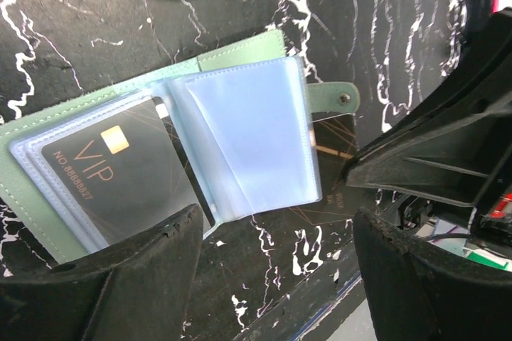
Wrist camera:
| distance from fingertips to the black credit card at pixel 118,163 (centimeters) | 8 |
